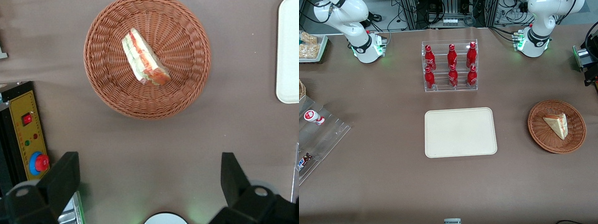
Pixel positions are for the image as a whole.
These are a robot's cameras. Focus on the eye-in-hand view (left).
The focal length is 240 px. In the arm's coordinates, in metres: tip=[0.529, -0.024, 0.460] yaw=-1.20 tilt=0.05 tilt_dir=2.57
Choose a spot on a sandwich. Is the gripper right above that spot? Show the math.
Sandwich: at (146, 56)
Going straight down, the gripper lands at: (171, 64)
Error right in the picture ≈ -0.050 m
Error up in the picture ≈ 0.030 m
Picture right, in the arm's axes = (cos(yaw), sin(yaw)) = (cos(-1.20), sin(-1.20)) = (0.362, -0.932)
Picture up, in the arm's axes = (-sin(yaw), cos(yaw)) = (0.932, 0.362)
Move = error right * picture right + error up * picture up = -0.050 * (0.362, -0.932) + 0.030 * (0.932, 0.362) = (0.010, 0.057) m
Goal = tip + move = (0.529, -0.024) + (0.010, 0.057) = (0.539, 0.033) m
Distance to move = sqrt(0.010^2 + 0.057^2) = 0.058 m
Lined up (within 0.02 m)? 0.058 >= 0.02, so no
